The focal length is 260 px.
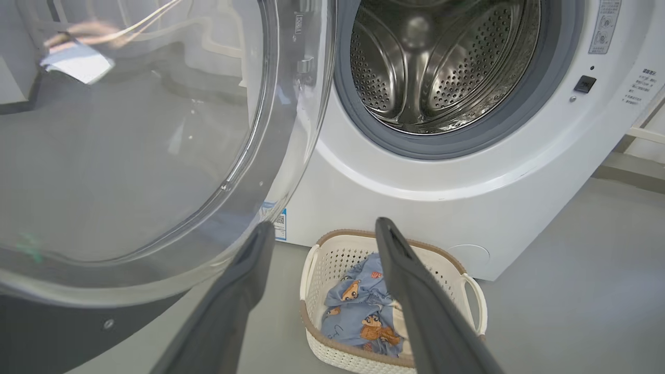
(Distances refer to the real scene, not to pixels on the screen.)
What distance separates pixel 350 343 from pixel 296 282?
0.168 m

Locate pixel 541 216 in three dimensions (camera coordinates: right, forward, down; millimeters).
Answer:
(363, 433, 59)

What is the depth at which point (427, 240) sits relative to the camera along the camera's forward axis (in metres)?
0.503

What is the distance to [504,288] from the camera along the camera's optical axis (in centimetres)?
56.8

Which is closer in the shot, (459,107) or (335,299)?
(335,299)

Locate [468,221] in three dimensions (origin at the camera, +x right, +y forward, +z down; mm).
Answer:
(250, 461, 72)

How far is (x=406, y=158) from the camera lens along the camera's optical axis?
42.6cm

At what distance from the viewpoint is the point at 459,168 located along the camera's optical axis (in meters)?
0.420

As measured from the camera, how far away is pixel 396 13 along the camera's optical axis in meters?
0.504

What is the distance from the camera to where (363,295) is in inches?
16.87

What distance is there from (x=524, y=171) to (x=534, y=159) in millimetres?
23

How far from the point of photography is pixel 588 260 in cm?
67.2

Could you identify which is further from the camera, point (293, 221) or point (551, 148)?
point (293, 221)

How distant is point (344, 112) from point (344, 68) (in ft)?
0.213

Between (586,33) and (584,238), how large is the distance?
736mm

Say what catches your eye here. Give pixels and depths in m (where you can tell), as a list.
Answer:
- basket [337,236]: 0.476 m
- door [130,156]

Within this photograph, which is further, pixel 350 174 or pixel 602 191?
pixel 602 191

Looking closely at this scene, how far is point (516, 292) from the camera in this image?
562mm
